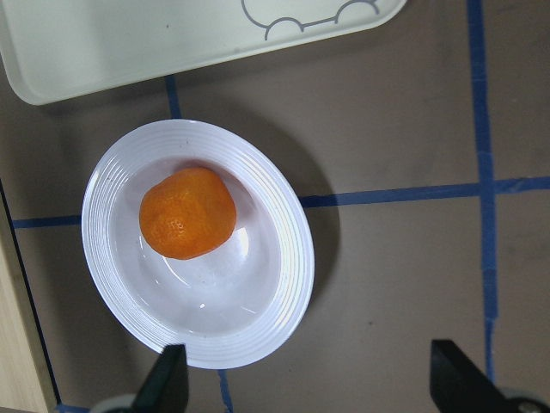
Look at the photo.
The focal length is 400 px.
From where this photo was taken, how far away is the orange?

296 mm

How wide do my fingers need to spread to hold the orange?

75 mm

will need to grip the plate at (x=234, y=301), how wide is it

223 mm

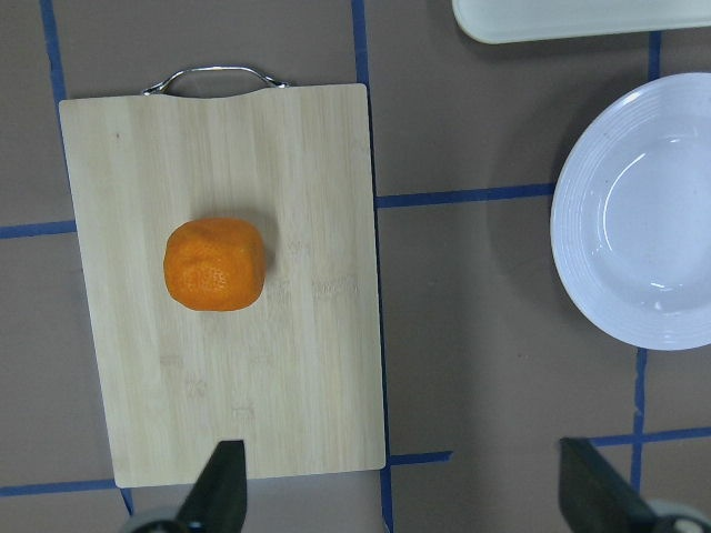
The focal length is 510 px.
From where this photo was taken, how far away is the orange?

361 mm

